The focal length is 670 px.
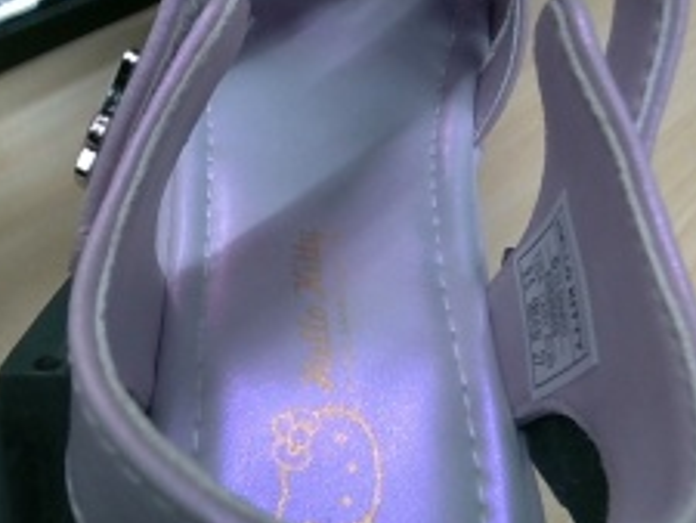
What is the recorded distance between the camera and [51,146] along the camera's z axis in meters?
0.173

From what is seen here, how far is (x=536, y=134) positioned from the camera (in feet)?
0.651

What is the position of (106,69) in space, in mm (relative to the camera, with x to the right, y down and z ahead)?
(-72, -57, 191)

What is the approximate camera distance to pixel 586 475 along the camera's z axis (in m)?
0.077

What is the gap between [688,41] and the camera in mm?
233

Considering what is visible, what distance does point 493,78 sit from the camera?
110 millimetres

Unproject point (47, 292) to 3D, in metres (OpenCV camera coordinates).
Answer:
(-0.070, 0.007, 0.150)

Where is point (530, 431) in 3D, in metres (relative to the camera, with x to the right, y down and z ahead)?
(0.021, 0.020, 0.084)

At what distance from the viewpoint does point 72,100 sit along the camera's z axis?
18.3cm

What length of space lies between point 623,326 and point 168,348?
50 mm

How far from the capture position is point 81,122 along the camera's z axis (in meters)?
0.179

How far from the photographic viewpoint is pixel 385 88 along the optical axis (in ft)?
0.341

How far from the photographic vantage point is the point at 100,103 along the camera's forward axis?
0.184 m

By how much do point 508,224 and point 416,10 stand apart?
0.250 ft
